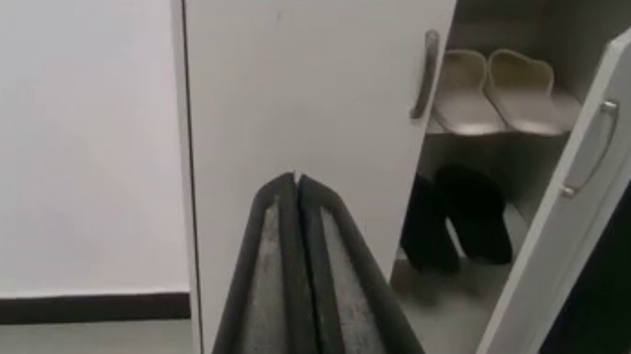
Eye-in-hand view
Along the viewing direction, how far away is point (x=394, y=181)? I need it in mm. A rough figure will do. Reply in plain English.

The scene depth at point (x=394, y=181) is 698 mm.

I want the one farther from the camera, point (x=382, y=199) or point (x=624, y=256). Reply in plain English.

Between point (x=382, y=199) and point (x=624, y=256), the more distant from the lens is point (x=624, y=256).

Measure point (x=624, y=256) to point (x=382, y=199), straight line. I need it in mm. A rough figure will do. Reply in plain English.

Point (x=624, y=256) and point (x=382, y=199) sit about 464 mm from each other.

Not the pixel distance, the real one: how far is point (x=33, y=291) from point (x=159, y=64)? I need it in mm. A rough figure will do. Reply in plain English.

A string stretched from point (x=33, y=291) to point (x=159, y=64) would measure 535 mm.

